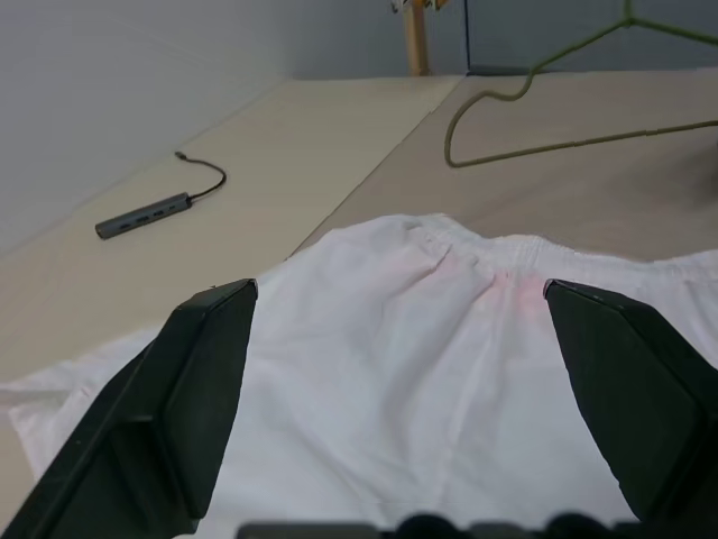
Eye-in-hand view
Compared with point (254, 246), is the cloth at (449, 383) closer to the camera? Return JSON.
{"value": true}

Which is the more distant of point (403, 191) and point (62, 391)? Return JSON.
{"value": "point (403, 191)"}

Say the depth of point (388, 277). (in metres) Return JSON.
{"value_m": 0.351}

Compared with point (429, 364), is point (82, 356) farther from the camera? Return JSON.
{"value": true}

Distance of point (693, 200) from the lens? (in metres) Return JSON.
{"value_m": 0.389}

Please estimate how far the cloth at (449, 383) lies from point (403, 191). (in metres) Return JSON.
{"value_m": 0.277}

